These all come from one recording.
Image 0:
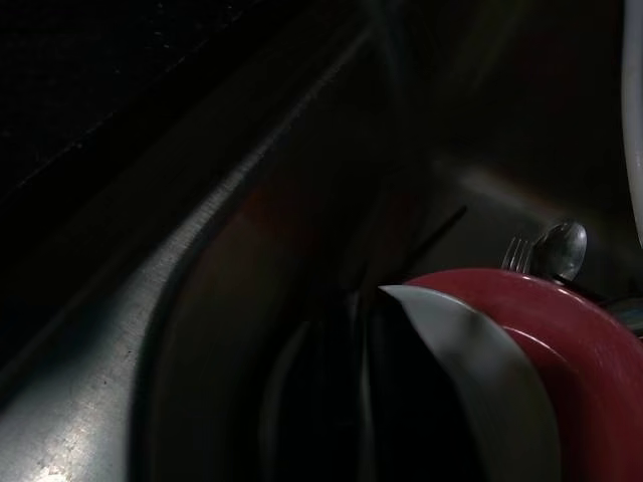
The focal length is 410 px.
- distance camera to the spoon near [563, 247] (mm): 358
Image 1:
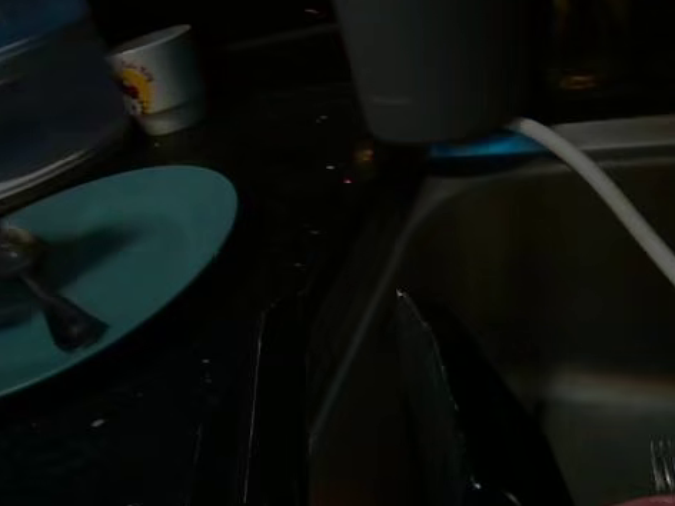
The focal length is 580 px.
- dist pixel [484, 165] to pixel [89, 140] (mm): 355
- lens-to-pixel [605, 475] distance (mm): 415
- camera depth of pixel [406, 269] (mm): 347
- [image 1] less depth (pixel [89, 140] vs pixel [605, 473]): pixel [605, 473]
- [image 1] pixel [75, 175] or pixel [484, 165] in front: pixel [484, 165]
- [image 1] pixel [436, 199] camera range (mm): 383
